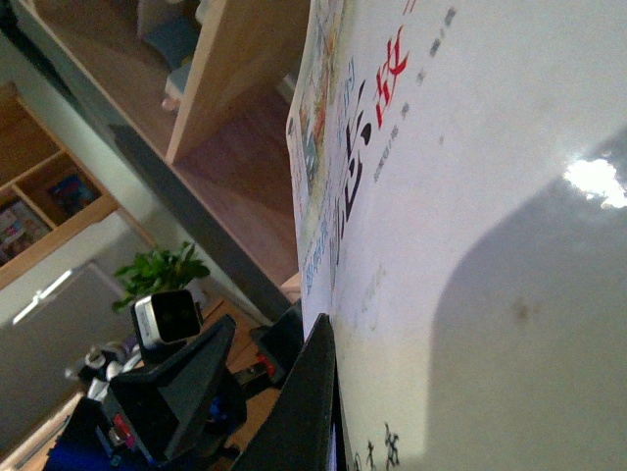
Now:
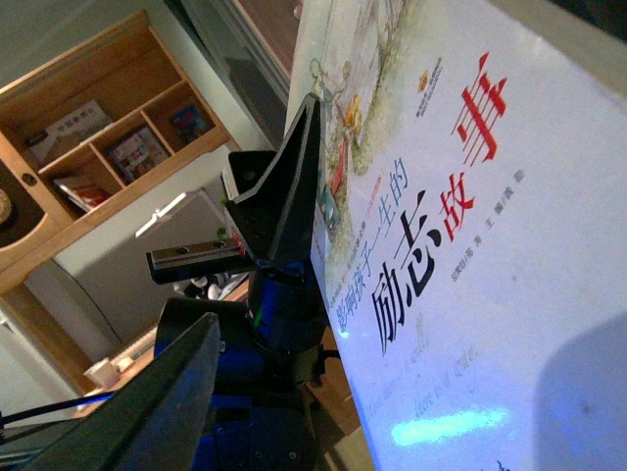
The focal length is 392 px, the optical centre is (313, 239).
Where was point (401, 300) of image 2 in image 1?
moved
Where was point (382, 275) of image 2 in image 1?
moved
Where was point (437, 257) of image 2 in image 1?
moved
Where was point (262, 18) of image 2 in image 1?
[133, 108]
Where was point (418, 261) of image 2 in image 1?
moved
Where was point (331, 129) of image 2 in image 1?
moved
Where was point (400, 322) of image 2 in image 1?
moved
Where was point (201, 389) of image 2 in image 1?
on the gripper
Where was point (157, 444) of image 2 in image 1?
on the gripper
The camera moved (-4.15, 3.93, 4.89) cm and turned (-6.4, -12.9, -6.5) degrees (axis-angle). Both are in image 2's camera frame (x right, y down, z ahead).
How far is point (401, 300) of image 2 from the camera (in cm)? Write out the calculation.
Same point in image 1: it moved, so can't triangulate
Depth by eye ≈ 12.9 cm
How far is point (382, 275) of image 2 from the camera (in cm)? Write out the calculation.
Same point in image 1: it moved, so can't triangulate
Depth by eye ≈ 14.2 cm
